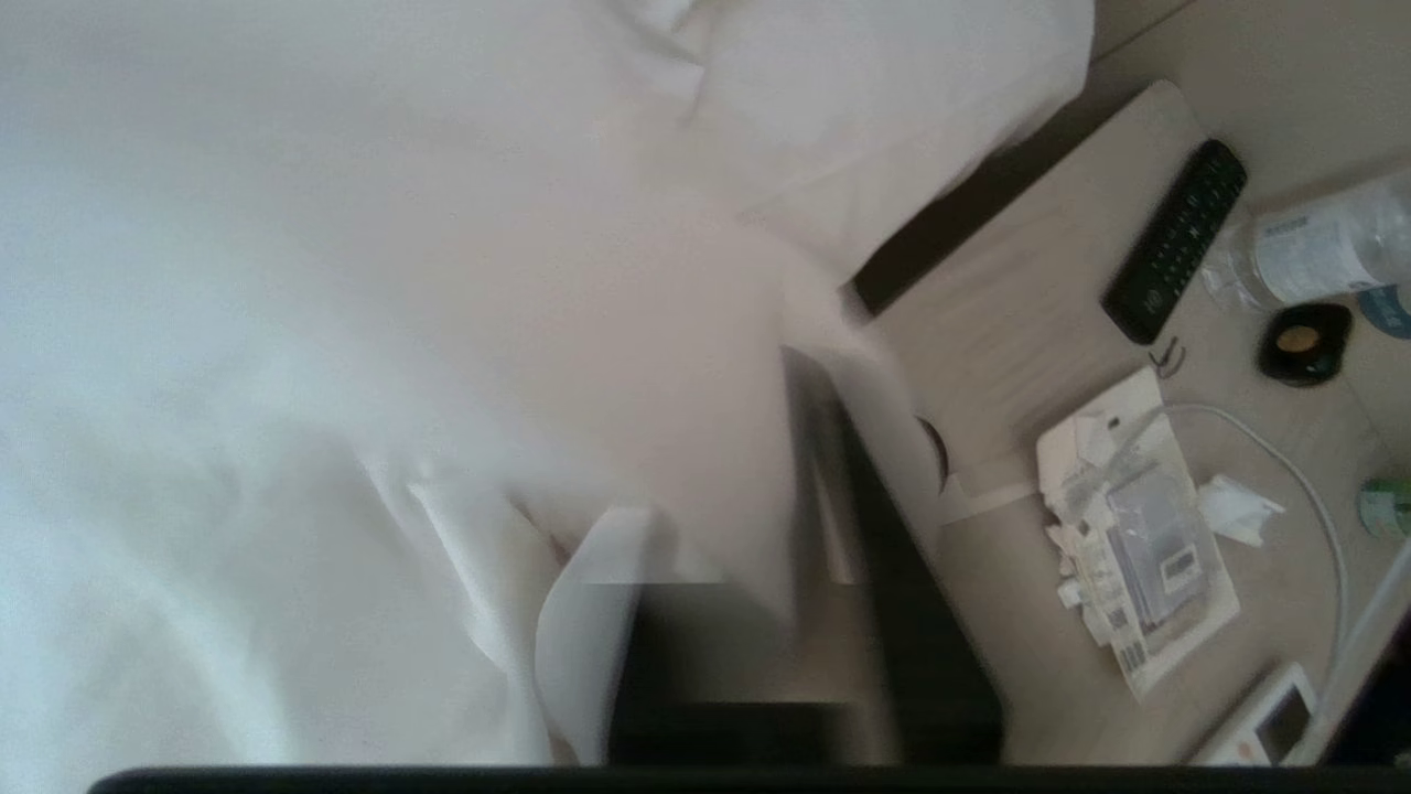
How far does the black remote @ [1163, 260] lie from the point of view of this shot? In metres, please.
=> 0.474 m
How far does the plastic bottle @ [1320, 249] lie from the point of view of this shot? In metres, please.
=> 0.440 m
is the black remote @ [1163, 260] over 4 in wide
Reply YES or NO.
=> NO
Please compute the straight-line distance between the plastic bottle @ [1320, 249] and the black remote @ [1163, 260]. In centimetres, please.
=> 8.4 cm
